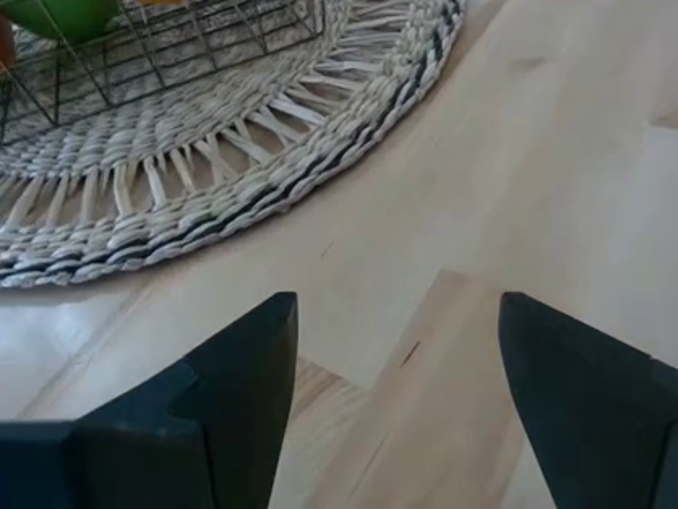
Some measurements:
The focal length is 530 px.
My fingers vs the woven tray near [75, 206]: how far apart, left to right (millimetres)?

125 to the left

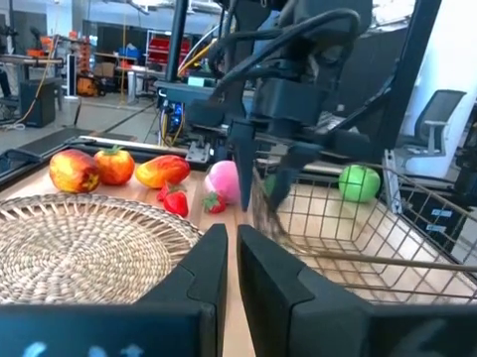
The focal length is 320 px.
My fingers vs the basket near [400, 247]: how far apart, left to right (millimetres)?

243 to the right

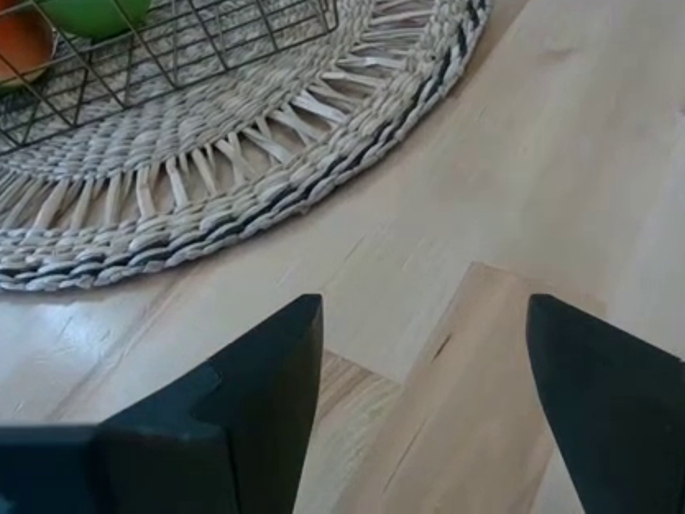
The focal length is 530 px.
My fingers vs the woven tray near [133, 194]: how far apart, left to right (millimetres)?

114 to the left

